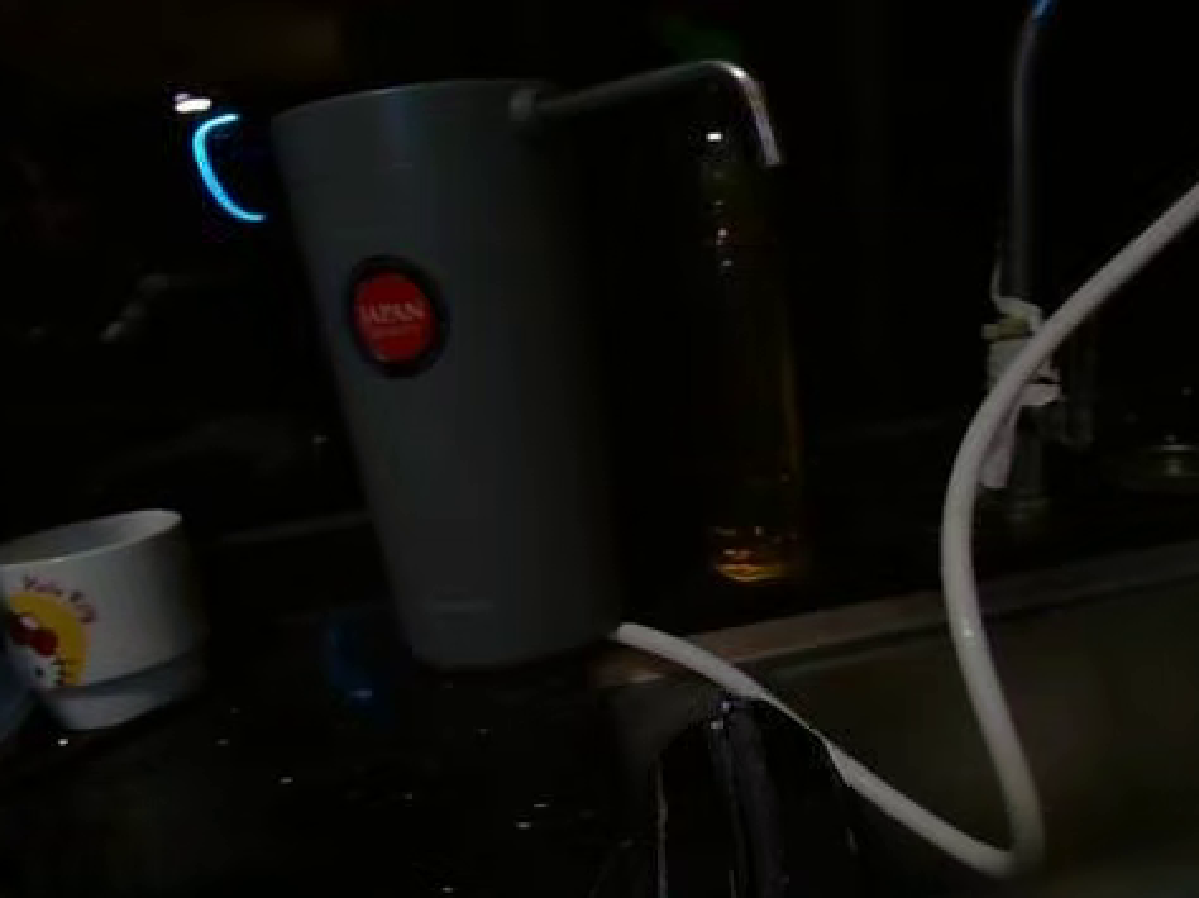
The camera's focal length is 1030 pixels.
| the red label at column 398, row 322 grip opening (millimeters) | 38 |
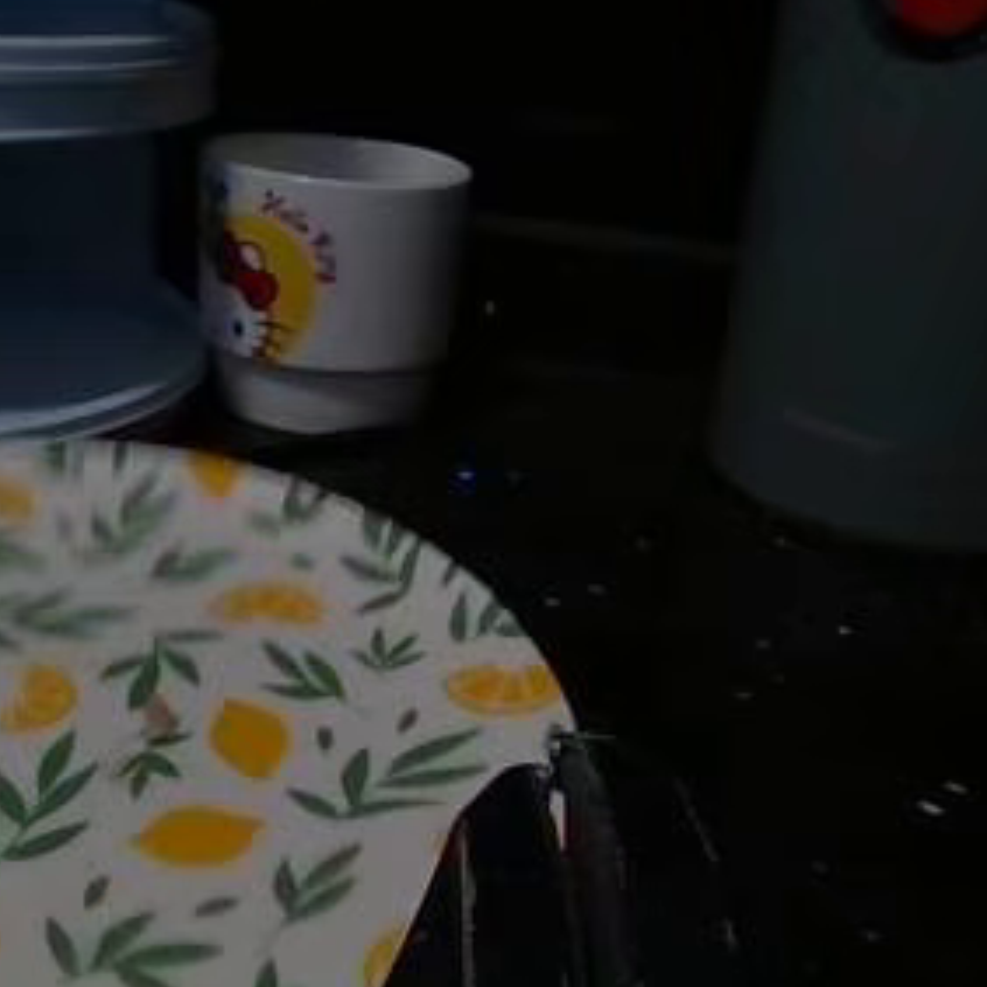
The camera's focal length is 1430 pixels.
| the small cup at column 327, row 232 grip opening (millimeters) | 77 |
